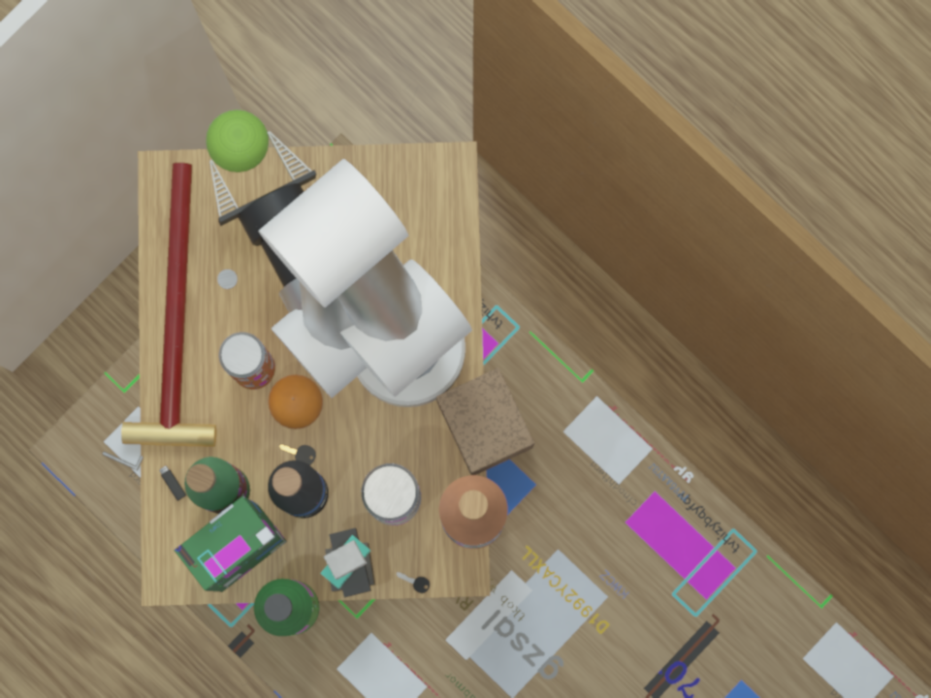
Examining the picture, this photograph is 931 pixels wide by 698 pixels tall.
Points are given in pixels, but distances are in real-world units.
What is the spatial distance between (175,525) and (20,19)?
2.027 feet

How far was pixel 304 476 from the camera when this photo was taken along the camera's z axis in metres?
2.273

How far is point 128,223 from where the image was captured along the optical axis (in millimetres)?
3243

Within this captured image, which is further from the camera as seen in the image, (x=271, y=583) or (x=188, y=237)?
(x=188, y=237)

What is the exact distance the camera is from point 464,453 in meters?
2.374

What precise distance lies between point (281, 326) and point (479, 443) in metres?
0.273

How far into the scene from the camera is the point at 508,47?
2.639 m

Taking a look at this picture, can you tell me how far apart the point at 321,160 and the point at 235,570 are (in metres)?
0.524

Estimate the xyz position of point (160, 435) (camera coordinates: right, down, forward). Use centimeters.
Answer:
(-36.2, 10.3, 242.8)

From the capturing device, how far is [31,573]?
10.897ft

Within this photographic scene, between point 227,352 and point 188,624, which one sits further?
point 188,624

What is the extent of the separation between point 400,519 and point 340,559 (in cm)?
8.3

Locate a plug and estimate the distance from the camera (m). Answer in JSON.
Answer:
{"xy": [172, 483], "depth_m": 2.437}

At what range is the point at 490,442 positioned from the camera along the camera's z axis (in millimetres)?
2375

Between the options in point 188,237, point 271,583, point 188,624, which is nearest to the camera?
point 271,583

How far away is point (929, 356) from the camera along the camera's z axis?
7.573ft

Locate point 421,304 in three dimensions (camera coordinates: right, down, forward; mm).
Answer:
(-48, -48, 2218)

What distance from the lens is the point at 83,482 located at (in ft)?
8.035
